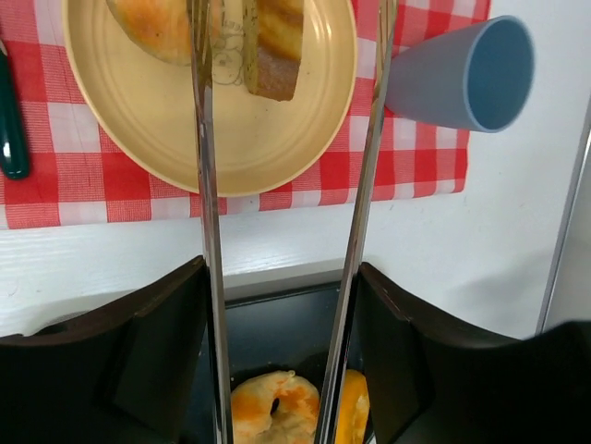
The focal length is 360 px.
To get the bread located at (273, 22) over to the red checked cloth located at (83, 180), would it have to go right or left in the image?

left

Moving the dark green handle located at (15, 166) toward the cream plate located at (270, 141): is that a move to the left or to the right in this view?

right

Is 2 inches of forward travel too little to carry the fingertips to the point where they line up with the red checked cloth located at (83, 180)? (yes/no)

yes

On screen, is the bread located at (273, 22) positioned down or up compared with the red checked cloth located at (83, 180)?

up

